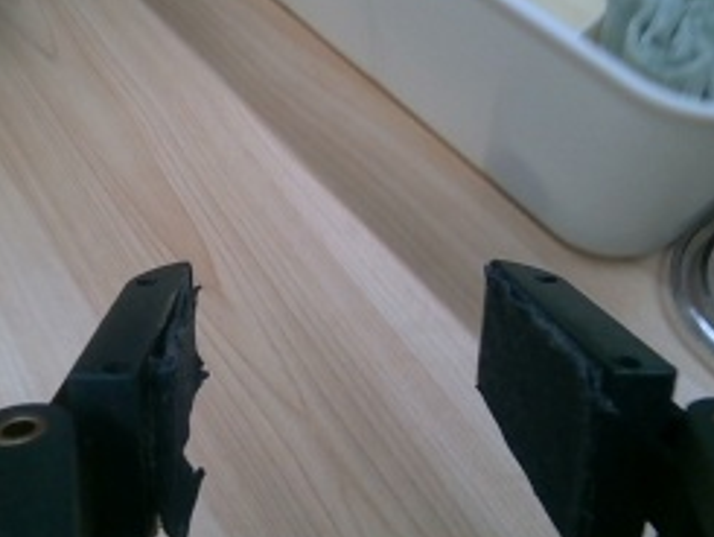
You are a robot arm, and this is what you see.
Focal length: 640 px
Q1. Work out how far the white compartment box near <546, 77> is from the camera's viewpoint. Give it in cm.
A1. approx. 16.6 centimeters

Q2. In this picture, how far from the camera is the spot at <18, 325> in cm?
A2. approx. 20.5 centimeters

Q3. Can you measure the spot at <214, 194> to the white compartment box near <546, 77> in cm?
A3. approx. 11.9 centimeters

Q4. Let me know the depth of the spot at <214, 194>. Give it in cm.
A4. approx. 22.7 centimeters

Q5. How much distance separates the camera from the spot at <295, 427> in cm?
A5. approx. 18.7 centimeters

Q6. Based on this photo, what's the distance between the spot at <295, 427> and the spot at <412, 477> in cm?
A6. approx. 3.6 centimeters

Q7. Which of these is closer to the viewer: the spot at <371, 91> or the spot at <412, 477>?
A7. the spot at <412, 477>

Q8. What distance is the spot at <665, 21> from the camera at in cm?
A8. approx. 18.0 centimeters

